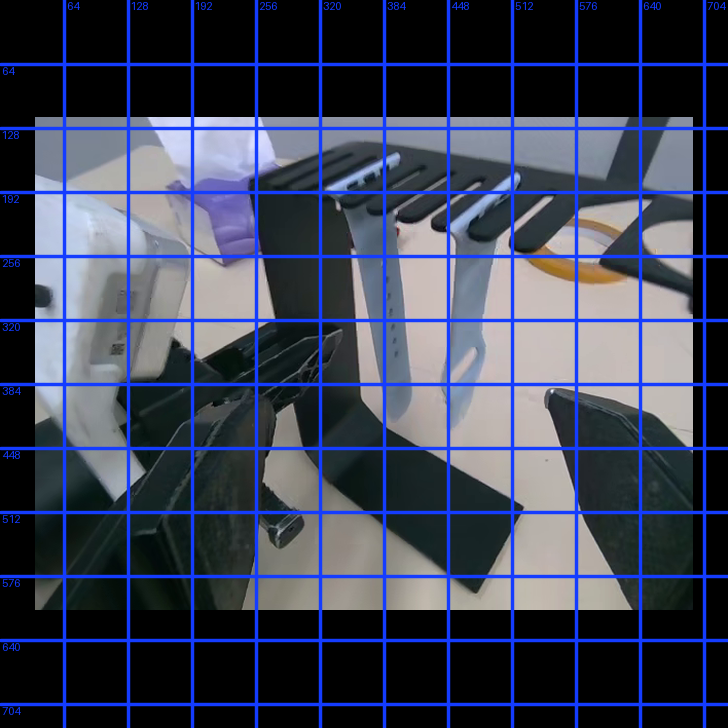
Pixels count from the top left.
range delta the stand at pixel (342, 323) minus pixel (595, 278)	-7 inches
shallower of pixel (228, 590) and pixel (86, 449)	pixel (228, 590)
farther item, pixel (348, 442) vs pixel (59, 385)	pixel (348, 442)
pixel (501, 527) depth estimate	8 inches
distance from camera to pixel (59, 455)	4 inches
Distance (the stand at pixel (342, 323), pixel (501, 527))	5 inches
